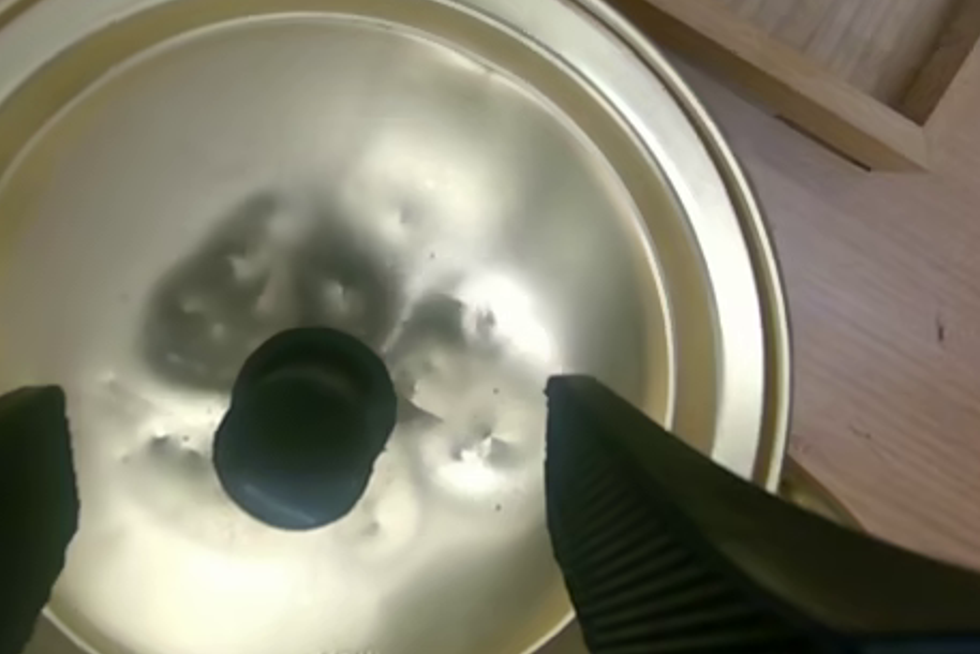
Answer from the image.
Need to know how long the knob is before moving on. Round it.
3 cm.

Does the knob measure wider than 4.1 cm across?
No.

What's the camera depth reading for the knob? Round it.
12 cm.

